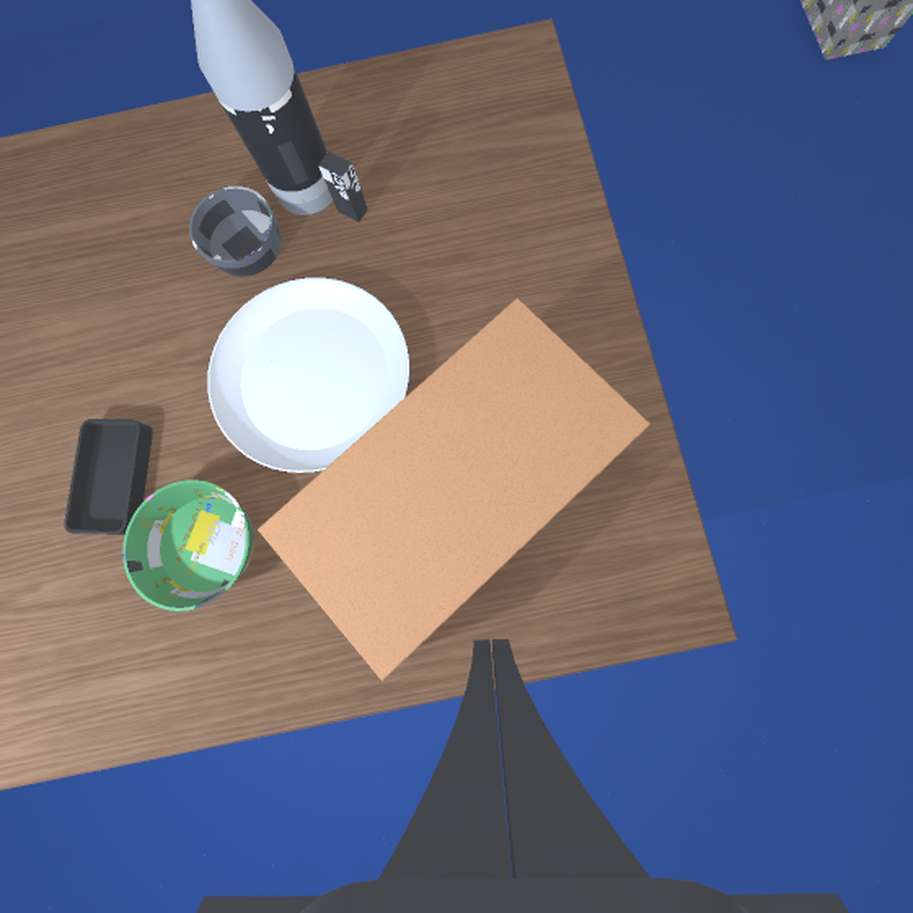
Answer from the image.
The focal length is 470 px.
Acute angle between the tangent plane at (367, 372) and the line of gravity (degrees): 90
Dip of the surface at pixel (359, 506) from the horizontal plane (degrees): 0
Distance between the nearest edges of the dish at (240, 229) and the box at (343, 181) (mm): 53
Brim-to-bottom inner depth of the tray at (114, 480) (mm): 14
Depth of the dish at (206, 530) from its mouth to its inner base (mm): 26
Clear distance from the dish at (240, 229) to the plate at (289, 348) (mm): 28
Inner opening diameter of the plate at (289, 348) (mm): 166
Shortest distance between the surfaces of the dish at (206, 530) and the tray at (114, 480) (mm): 18
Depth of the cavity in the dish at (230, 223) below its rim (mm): 24
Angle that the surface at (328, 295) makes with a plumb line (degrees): 57
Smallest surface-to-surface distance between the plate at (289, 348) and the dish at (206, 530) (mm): 31
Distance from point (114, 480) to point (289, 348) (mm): 182
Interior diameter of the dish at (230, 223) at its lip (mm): 69
